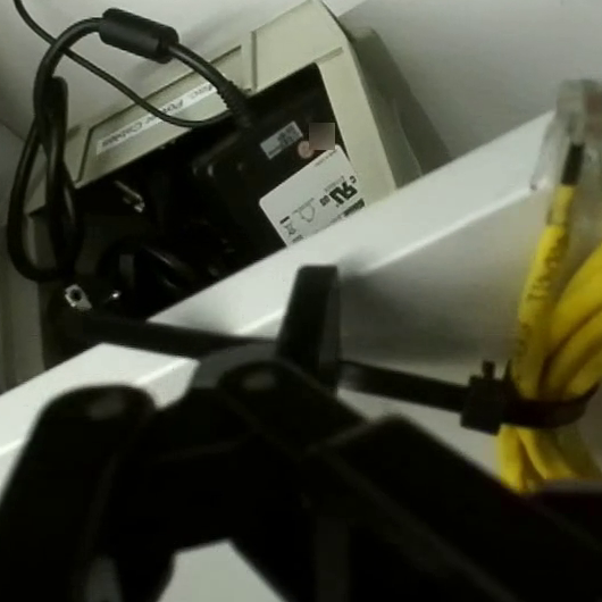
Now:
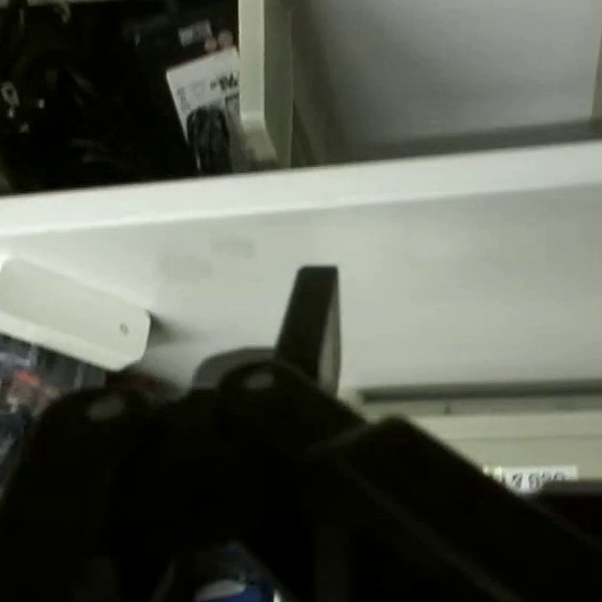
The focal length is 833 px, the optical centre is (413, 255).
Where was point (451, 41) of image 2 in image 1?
[594, 73]
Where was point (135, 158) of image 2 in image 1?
hidden
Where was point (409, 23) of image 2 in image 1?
[536, 69]
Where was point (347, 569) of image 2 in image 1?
on the gripper
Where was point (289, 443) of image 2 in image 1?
on the gripper
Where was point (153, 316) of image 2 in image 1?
hidden
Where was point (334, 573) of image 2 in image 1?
on the gripper
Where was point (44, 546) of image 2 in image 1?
on the gripper
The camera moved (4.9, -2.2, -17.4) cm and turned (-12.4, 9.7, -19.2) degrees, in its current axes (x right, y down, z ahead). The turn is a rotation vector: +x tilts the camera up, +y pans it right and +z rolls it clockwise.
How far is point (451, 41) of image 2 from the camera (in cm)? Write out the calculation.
Same point in image 1: (594, 73)
Lens distortion: small
With the camera's turn undone = (594, 73) rotated by (12.4, -9.7, 19.2) degrees = (541, -66)
Disparity in y = -66 - 41 = -107 px
Pixels from centre = -66 - 255 = -321 px
Depth = (focal length · move down - pixels from centre · move ahead) / disparity = (833 · (-2.2) - (-321) · (-17.4)) / (-107) = (-1832.6 - 5585.4) / (-107) = -7418 / (-107) = 69.3 cm
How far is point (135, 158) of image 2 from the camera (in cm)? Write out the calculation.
Same point in image 1: hidden, so can't triangulate
Depth ≈ 55.0 cm
